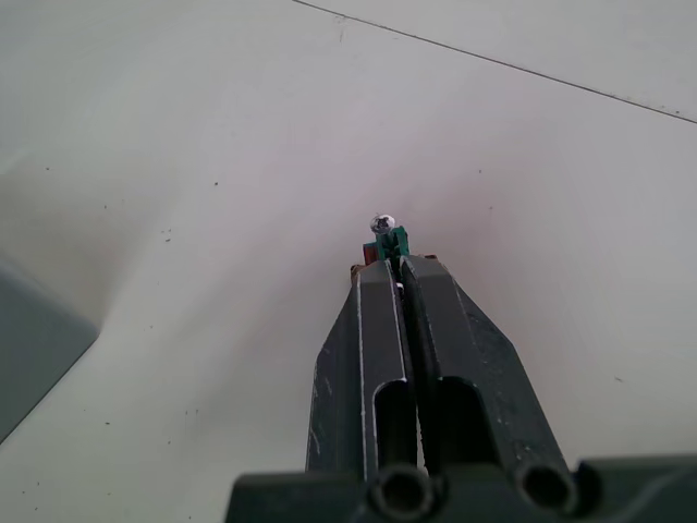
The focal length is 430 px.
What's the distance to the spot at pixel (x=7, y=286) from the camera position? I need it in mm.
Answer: About 97 mm.
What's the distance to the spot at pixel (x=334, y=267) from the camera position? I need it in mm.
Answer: About 116 mm.
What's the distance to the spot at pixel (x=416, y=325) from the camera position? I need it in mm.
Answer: About 71 mm.
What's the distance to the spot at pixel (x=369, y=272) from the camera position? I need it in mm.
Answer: About 85 mm.
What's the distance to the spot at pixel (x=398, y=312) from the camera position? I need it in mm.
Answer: About 73 mm.
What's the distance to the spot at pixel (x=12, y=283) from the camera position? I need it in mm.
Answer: About 98 mm.
